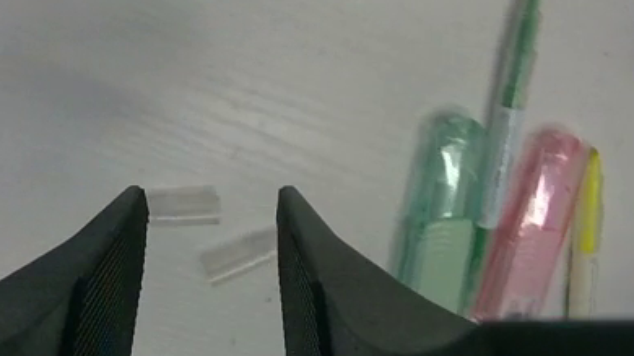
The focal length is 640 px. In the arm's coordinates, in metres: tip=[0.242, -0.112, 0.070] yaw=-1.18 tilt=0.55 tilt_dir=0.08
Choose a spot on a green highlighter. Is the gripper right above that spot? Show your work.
Green highlighter: pixel (444, 194)
Spot straight below the gripper: (174, 136)
Offset right in the image: about 0.096 m
Offset up in the image: about -0.024 m
Image right, in the arm's axes = (cos(yaw), sin(yaw)) = (cos(-1.18), sin(-1.18)) = (0.381, -0.925)
Image up, in the arm's axes = (-sin(yaw), cos(yaw)) = (0.925, 0.381)
Move = offset right * image right + offset up * image up = 0.096 * (0.381, -0.925) + (-0.024) * (0.925, 0.381) = (0.014, -0.098) m
Goal = tip + move = (0.242, -0.112) + (0.014, -0.098) = (0.256, -0.210) m
Distance to move = sqrt(0.014^2 + (-0.098)^2) = 0.099 m
Lined up (within 0.02 m)? 0.099 >= 0.02, so no
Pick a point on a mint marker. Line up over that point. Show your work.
Mint marker: pixel (506, 127)
Spot straight below the gripper: (174, 136)
Offset right in the image: about 0.119 m
Offset up in the image: about -0.002 m
Image right, in the arm's axes = (cos(yaw), sin(yaw)) = (cos(-1.18), sin(-1.18)) = (0.381, -0.925)
Image up, in the arm's axes = (-sin(yaw), cos(yaw)) = (0.925, 0.381)
Move = offset right * image right + offset up * image up = 0.119 * (0.381, -0.925) + (-0.002) * (0.925, 0.381) = (0.043, -0.111) m
Goal = tip + move = (0.242, -0.112) + (0.043, -0.111) = (0.285, -0.223) m
Distance to move = sqrt(0.043^2 + (-0.111)^2) = 0.119 m
Already lined up (within 0.02 m)? 0.119 >= 0.02, so no
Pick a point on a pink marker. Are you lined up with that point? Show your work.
Pink marker: pixel (545, 186)
Spot straight below the gripper: (174, 136)
Offset right in the image: about 0.138 m
Offset up in the image: about -0.024 m
Image right, in the arm's axes = (cos(yaw), sin(yaw)) = (cos(-1.18), sin(-1.18)) = (0.381, -0.925)
Image up, in the arm's axes = (-sin(yaw), cos(yaw)) = (0.925, 0.381)
Move = offset right * image right + offset up * image up = 0.138 * (0.381, -0.925) + (-0.024) * (0.925, 0.381) = (0.030, -0.137) m
Goal = tip + move = (0.242, -0.112) + (0.030, -0.137) = (0.272, -0.249) m
Distance to move = sqrt(0.030^2 + (-0.137)^2) = 0.140 m
Lined up (within 0.02 m)? 0.140 >= 0.02, so no
